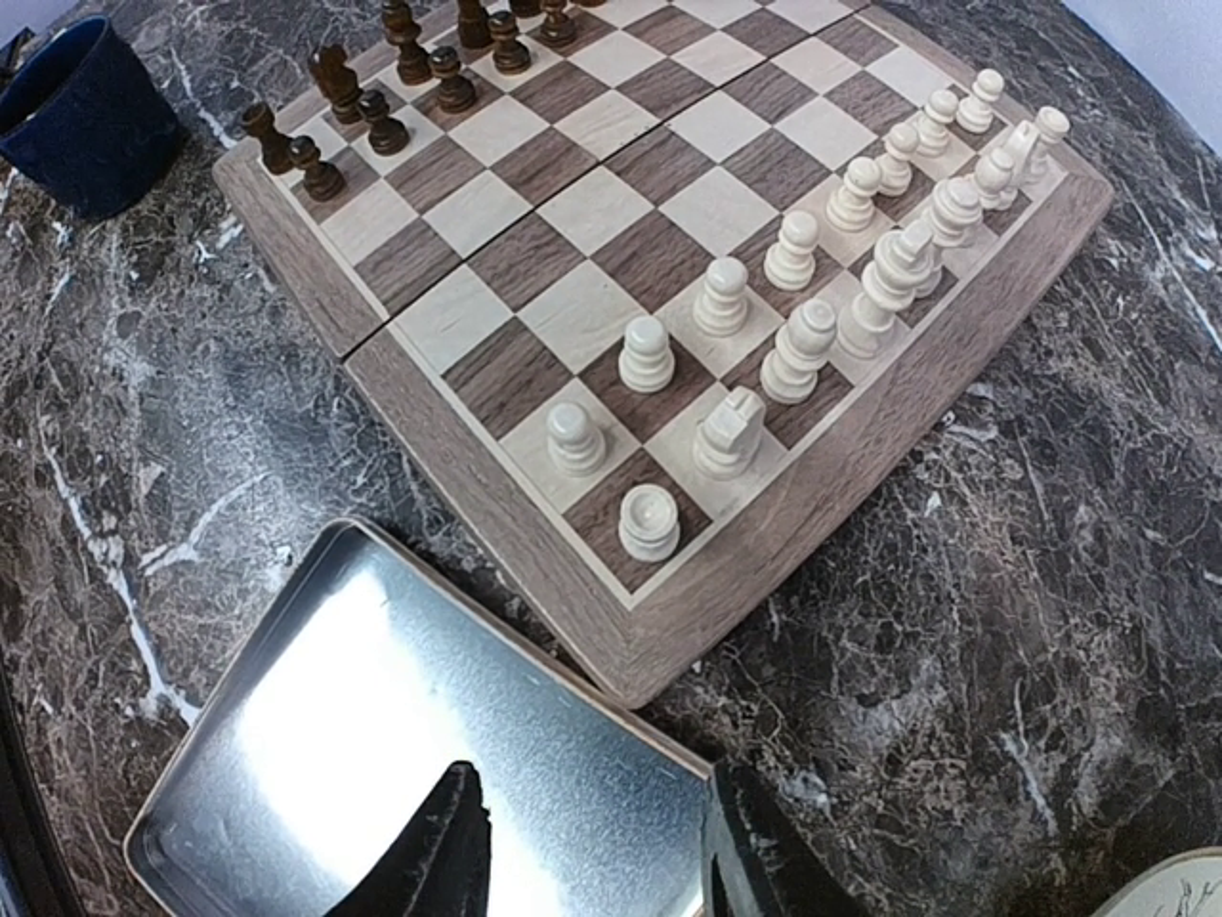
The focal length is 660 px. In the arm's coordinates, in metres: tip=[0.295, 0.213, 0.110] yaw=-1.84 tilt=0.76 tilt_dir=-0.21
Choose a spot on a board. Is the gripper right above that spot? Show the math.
Board: at (482, 262)
Where the gripper would land: (617, 730)
Gap right in the picture ≈ -0.042 m
Gap up in the picture ≈ 0.149 m
Picture right, in the arm's axes = (cos(yaw), sin(yaw)) = (cos(-1.84), sin(-1.84)) = (-0.266, -0.964)
Picture up, in the arm's axes = (-sin(yaw), cos(yaw)) = (0.964, -0.266)
Move = gap right × picture right + gap up × picture up = -0.042 × (-0.266, -0.964) + 0.149 × (0.964, -0.266) = (0.155, 0.001) m
Goal = tip + move = (0.295, 0.213) + (0.155, 0.001) = (0.450, 0.214) m
Distance to move = √(0.155² + 0.001²) = 0.155 m
Lined up (within 0.02 m)? 0.155 ≥ 0.02, so no
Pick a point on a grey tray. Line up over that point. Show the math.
Grey tray: at (375, 679)
Where the gripper would land: (617, 730)
Gap right in the picture ≈ -0.080 m
Gap up in the picture ≈ 0.014 m
Picture right, in the arm's axes = (cos(yaw), sin(yaw)) = (cos(-1.84), sin(-1.84)) = (-0.266, -0.964)
Picture up, in the arm's axes = (-sin(yaw), cos(yaw)) = (0.964, -0.266)
Move = gap right × picture right + gap up × picture up = -0.080 × (-0.266, -0.964) + 0.014 × (0.964, -0.266) = (0.035, 0.073) m
Goal = tip + move = (0.295, 0.213) + (0.035, 0.073) = (0.330, 0.286) m
Distance to move = √(0.035² + 0.073²) = 0.081 m
Already lined up (within 0.02 m)? 0.081 ≥ 0.02, so no
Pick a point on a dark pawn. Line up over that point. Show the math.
Dark pawn: at (325, 182)
Where the gripper would land: (617, 730)
Gap right in the picture ≈ -0.108 m
Gap up in the picture ≈ 0.191 m
Picture right, in the arm's axes = (cos(yaw), sin(yaw)) = (cos(-1.84), sin(-1.84)) = (-0.266, -0.964)
Picture up, in the arm's axes = (-sin(yaw), cos(yaw)) = (0.964, -0.266)
Move = gap right × picture right + gap up × picture up = -0.108 × (-0.266, -0.964) + 0.191 × (0.964, -0.266) = (0.213, 0.053) m
Goal = tip + move = (0.295, 0.213) + (0.213, 0.053) = (0.508, 0.266) m
Distance to move = √(0.213² + 0.053²) = 0.219 m
Already lined up (within 0.02 m)? 0.219 ≥ 0.02, so no
